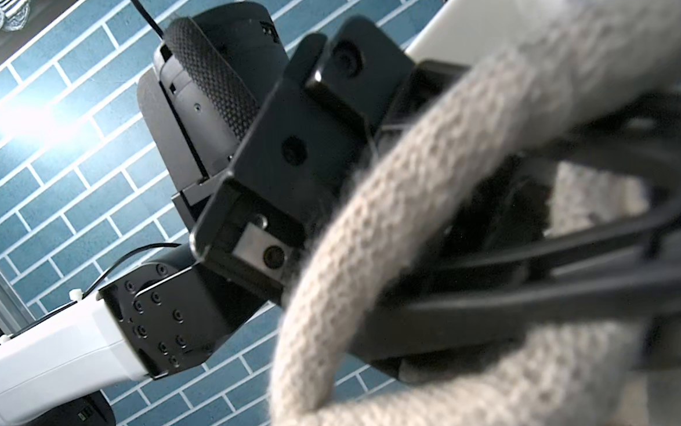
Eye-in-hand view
### Give me the range from the camera to pixel (33, 411). Measure in cm. Just the number.
26.8

### Which is farther out, pixel (207, 316) or pixel (104, 297)?
pixel (104, 297)

### distance camera pixel (9, 104)
Measure in cm. Just the number.
61.6

### How far away from the viewer does pixel (26, 158) sit? Measure in cm. Just the number.
62.2

